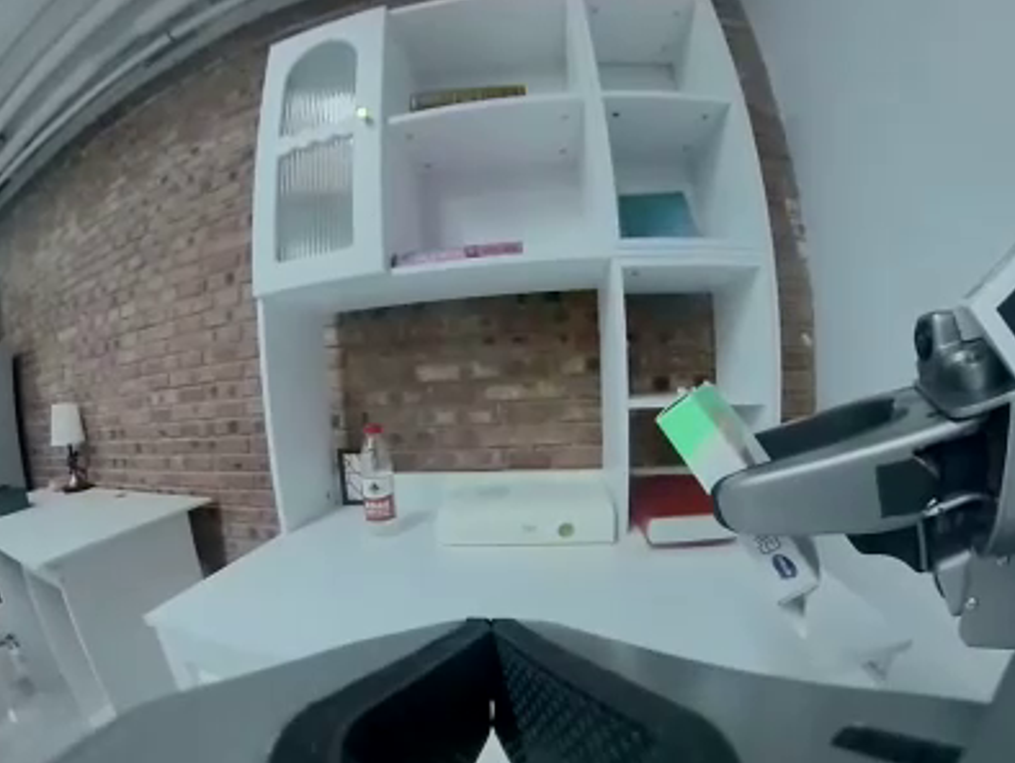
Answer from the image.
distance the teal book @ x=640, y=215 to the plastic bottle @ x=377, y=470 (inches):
32
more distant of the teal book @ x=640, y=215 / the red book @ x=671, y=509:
teal book
